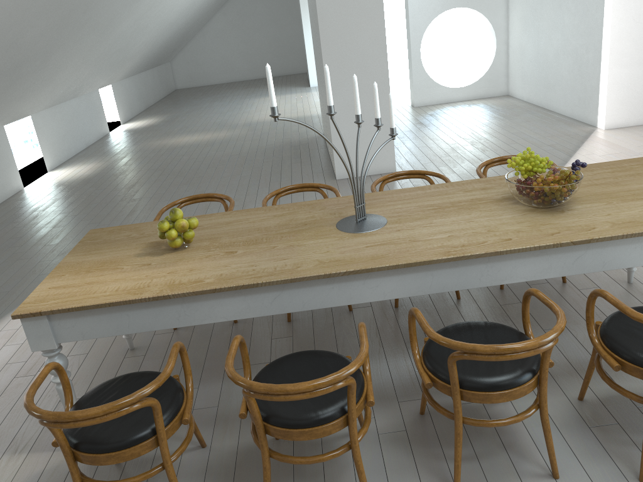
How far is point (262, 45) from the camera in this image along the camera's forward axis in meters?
18.3

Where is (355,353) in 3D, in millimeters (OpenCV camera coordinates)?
(192, 737, 3187)

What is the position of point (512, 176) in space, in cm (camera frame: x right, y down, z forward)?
(99, -25, 288)

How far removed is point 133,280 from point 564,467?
6.58ft

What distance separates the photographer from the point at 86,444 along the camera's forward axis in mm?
2026

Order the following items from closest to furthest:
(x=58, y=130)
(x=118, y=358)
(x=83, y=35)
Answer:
(x=118, y=358)
(x=83, y=35)
(x=58, y=130)

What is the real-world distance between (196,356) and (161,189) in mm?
4079

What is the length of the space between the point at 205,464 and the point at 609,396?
1.90m

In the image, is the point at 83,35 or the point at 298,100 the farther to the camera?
the point at 298,100

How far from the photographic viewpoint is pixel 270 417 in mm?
2048

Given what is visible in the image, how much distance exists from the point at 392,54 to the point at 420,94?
4.00m

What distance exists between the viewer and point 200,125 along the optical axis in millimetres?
11245

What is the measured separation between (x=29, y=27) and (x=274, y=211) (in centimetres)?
395

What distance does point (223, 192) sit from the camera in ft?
21.5

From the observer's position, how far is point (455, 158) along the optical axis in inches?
264

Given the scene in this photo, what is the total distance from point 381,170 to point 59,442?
16.3 feet

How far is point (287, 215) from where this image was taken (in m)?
3.12

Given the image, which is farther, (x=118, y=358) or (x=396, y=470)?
(x=118, y=358)

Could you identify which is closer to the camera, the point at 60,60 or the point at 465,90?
the point at 60,60

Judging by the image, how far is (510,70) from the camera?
10.0 m

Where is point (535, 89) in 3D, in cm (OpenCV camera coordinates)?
(348, -219, 903)

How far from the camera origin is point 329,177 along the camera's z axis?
21.7 ft

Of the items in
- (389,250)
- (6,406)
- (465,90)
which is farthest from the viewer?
(465,90)
